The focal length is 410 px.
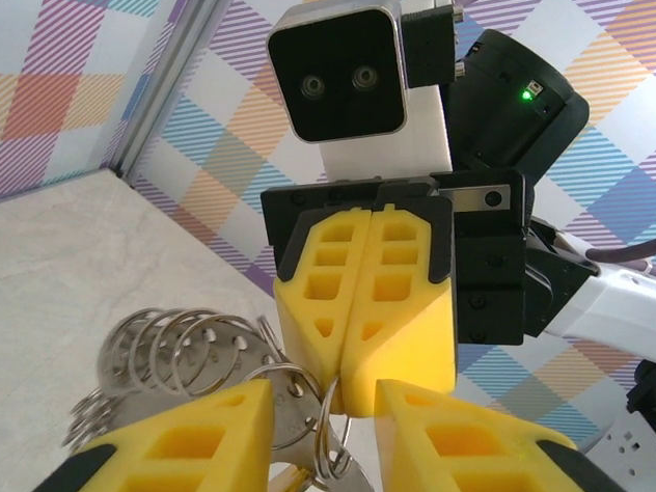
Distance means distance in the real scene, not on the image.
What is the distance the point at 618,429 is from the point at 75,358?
539mm

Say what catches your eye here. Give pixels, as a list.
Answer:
- keyring (180, 347)

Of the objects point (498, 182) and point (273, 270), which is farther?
point (273, 270)

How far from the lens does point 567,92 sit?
19.8 centimetres

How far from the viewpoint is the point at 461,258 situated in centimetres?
15.6

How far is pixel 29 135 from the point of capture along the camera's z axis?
19.37 inches

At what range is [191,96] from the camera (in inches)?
26.50

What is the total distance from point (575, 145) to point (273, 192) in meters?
0.595

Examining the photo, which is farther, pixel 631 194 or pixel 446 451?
pixel 631 194

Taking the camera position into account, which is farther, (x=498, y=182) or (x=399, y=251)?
(x=498, y=182)

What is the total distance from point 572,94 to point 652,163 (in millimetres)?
524

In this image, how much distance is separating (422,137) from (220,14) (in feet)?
1.919

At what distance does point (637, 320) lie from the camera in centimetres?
26.5

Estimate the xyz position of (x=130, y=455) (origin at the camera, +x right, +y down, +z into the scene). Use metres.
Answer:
(-0.030, 0.032, 0.061)

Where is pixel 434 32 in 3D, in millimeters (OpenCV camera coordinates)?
(33, -65, 125)

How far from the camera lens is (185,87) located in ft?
2.195

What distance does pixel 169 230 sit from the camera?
2.163 feet

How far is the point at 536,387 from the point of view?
29.78 inches
